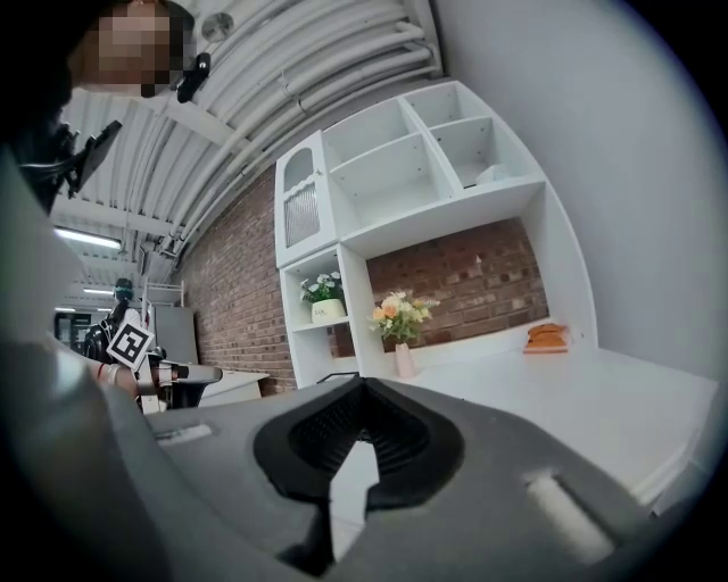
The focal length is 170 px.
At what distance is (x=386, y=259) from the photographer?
818 mm

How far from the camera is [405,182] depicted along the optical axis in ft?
2.341

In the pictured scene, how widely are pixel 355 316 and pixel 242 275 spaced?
127.2 cm

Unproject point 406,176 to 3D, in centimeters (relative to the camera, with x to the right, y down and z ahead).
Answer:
(19.3, -53.1, 68.2)

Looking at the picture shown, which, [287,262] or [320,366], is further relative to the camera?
[320,366]

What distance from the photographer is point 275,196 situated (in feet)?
2.311

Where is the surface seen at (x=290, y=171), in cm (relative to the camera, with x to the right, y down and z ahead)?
(-35.7, -59.1, 68.9)

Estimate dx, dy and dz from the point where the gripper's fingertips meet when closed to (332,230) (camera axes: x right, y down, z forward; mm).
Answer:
(-99, -262, 439)

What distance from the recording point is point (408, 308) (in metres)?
0.495

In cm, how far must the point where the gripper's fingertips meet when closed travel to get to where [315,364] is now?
64.8

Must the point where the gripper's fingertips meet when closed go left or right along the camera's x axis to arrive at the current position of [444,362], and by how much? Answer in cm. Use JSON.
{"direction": "right", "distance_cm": 31.6}

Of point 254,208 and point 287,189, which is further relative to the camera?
point 254,208

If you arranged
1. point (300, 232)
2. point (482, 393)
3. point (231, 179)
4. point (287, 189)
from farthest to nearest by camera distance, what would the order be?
1. point (231, 179)
2. point (287, 189)
3. point (300, 232)
4. point (482, 393)

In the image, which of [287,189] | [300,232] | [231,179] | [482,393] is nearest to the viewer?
[482,393]

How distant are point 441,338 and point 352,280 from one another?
0.469 m

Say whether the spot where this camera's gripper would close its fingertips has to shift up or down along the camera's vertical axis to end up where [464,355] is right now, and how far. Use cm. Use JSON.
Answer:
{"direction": "down", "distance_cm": 18.4}

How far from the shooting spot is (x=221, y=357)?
1.357 meters

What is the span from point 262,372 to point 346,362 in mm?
812

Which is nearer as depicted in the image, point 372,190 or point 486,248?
point 486,248

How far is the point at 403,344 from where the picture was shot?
575 mm

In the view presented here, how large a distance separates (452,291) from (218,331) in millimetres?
2014

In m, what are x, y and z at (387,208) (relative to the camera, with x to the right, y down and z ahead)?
(0.106, -0.391, 0.741)

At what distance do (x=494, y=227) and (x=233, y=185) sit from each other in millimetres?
2188

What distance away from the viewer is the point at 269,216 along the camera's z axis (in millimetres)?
1204

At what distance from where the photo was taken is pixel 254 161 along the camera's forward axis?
3.847 feet

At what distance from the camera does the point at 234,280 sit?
1323mm

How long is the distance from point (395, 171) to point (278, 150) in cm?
127.4
